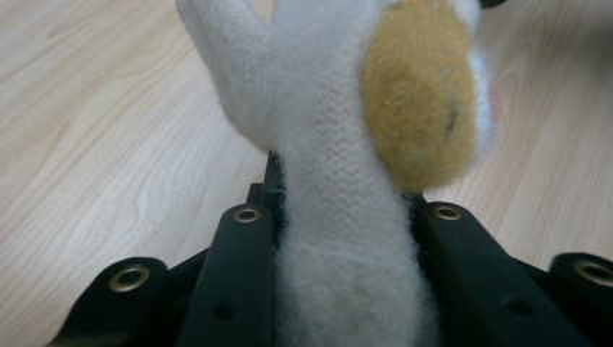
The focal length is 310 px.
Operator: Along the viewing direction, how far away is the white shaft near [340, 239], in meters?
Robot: 0.071m
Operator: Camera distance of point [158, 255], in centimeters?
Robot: 18.3cm
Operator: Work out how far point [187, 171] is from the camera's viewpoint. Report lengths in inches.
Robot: 8.0in
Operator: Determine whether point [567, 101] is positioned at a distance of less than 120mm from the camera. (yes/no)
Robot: No
